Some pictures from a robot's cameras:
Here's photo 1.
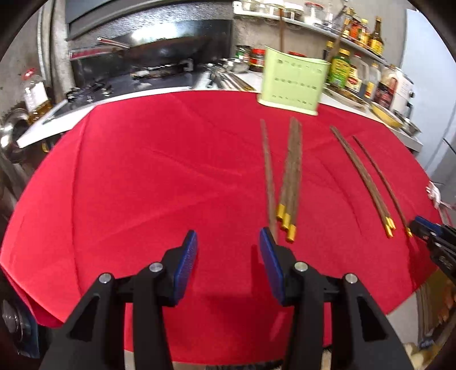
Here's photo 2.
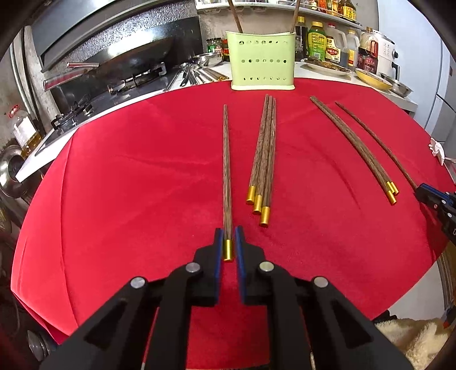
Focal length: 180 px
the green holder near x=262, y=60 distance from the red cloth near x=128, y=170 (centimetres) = 31.7
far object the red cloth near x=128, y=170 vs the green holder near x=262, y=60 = green holder
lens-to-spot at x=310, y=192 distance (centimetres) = 15.2
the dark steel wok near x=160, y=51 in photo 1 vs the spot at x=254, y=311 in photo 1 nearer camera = spot at x=254, y=311 in photo 1
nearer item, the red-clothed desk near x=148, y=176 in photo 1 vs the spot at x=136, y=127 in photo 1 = red-clothed desk near x=148, y=176 in photo 1
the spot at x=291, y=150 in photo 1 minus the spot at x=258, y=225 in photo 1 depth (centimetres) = 7.5
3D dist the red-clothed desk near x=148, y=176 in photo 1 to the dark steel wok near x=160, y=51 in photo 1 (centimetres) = 46.0
